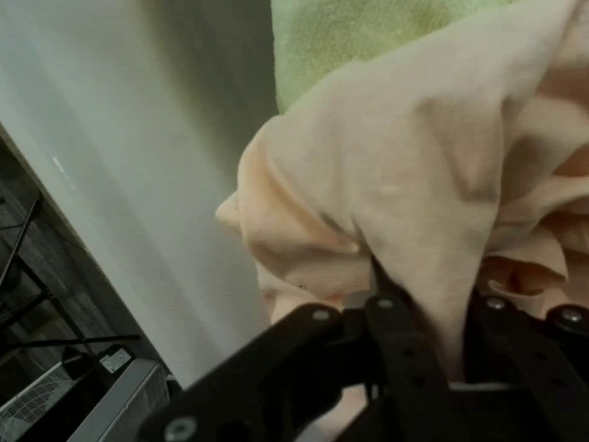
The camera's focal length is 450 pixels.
Q: Is it the case that the pale yellow-green cloth @ (362, 43) is closer to the camera than the spot at pixel (381, 347)? Return JSON.
A: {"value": false}
Q: Is it the case that the spot at pixel (366, 194) is closer to the camera than the spot at pixel (59, 249)? Return JSON.
A: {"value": true}
Q: Is it the case that the spot at pixel (362, 333) is closer to the camera than the spot at pixel (138, 398)? Return JSON.
A: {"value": true}
